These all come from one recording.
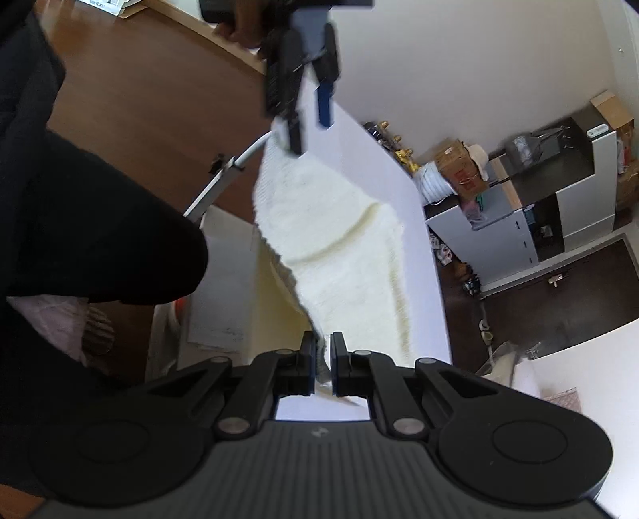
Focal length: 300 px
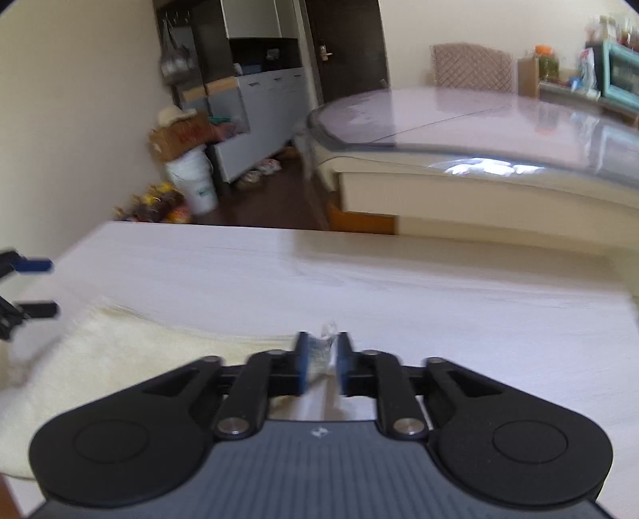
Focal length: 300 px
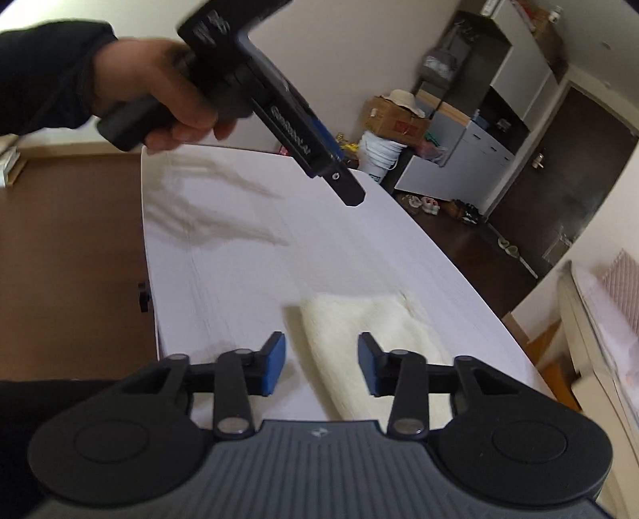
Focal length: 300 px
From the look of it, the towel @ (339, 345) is 21.6cm from the camera.
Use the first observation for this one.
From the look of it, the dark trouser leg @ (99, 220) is 26.8cm from the camera.
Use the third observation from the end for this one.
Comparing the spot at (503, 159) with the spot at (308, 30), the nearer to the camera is the spot at (308, 30).
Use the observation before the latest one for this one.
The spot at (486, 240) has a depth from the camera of 25.0cm.
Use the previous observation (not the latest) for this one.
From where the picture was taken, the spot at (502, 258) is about 23.1cm away.
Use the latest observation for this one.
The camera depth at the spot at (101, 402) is 5.2cm.
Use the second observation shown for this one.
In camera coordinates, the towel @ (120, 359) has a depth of 19.6cm.
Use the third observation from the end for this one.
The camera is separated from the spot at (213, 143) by 115.3cm.
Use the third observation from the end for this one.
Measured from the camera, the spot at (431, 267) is 48.9cm away.
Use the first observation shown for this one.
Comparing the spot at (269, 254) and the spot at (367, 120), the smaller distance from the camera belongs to the spot at (269, 254).
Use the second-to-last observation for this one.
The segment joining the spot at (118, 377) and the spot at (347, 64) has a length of 343.7cm.
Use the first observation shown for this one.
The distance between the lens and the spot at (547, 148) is 183.8cm.
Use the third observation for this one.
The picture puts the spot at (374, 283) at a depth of 29.8cm.
